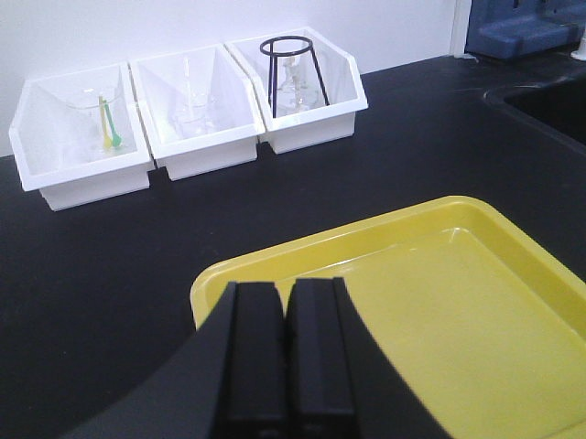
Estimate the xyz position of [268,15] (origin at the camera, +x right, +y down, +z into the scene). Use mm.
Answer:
(-26, -318, 774)

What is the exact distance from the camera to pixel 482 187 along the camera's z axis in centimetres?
57.5

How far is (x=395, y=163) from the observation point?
0.64m

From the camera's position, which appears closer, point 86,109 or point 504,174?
point 504,174

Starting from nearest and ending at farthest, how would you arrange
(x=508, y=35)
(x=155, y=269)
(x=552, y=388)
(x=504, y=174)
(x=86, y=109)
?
(x=552, y=388), (x=155, y=269), (x=504, y=174), (x=86, y=109), (x=508, y=35)

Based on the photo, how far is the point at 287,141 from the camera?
67.0cm

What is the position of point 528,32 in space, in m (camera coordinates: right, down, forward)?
(0.463, -0.319, 0.861)

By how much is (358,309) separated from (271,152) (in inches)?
12.64

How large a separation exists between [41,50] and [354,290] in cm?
58.7

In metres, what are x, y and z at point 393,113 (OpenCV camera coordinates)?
(0.182, -0.145, 0.752)

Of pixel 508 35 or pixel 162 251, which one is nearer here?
pixel 162 251

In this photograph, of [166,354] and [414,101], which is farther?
[414,101]

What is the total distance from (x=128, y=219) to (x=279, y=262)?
0.23 metres

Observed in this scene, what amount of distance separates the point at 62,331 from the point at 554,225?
0.53 meters

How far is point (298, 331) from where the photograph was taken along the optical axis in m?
0.09

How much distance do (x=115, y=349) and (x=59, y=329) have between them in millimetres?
70

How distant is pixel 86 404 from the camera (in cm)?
38.3

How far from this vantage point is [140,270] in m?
0.51

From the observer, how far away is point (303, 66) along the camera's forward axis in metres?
0.71

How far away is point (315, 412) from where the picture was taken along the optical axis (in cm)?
7.4

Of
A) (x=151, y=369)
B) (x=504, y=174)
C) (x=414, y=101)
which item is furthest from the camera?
(x=414, y=101)

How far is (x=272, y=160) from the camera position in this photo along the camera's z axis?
0.67 meters

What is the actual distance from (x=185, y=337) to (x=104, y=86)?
1.545 feet
